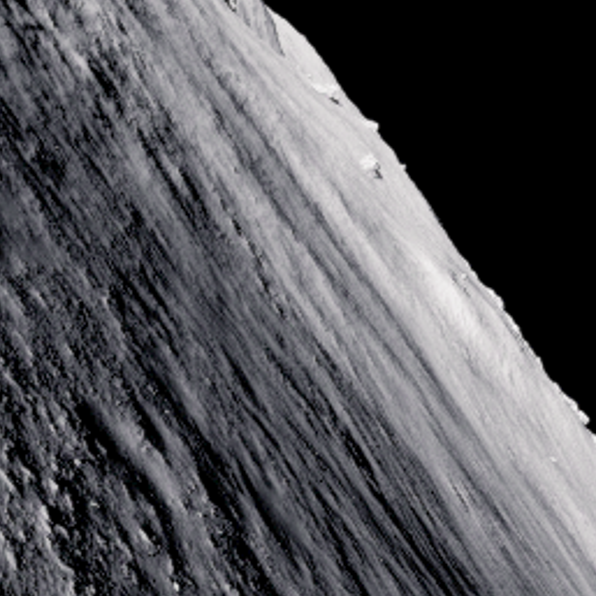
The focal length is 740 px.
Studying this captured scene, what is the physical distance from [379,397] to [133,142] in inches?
541

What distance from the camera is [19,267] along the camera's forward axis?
22.5 ft

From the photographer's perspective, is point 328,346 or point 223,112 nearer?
point 328,346

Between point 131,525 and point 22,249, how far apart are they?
3.00m

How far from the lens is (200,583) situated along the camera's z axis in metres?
5.78

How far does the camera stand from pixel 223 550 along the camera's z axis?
659 cm

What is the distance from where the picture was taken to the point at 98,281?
8772 mm

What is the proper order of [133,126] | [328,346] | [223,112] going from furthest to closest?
[223,112] > [328,346] > [133,126]

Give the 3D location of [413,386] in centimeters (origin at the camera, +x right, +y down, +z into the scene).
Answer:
(611, 424, 3949)

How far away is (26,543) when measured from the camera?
4.26m

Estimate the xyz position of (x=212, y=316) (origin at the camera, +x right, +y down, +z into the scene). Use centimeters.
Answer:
(-143, 20, 1355)

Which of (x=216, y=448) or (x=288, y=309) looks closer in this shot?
(x=216, y=448)

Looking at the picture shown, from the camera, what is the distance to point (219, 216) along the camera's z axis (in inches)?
901

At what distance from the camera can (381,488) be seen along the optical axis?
1708cm

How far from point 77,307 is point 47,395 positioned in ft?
6.58

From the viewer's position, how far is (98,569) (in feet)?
15.4

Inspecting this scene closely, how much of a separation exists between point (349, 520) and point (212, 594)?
6247mm

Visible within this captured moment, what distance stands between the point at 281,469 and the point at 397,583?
9.68ft

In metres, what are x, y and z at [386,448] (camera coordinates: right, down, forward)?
(2.60, 4.04, 22.16)

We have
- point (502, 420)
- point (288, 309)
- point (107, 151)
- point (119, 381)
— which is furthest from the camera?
point (502, 420)

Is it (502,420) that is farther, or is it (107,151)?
(502,420)

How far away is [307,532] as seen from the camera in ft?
30.4

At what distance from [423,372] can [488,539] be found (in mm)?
19523
